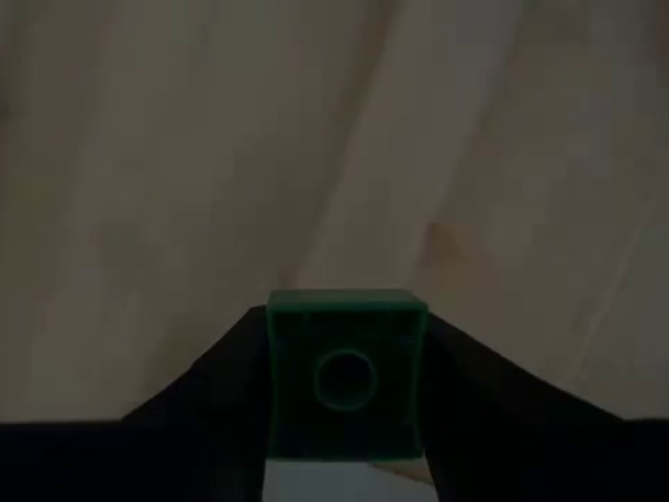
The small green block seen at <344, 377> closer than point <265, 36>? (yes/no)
yes
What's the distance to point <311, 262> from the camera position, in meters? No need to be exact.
about 0.19 m
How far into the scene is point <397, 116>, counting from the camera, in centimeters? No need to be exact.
about 19 cm
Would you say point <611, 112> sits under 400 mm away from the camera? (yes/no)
yes
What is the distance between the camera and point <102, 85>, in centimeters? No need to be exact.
about 17 cm
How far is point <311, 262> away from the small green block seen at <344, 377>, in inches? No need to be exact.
about 4 in
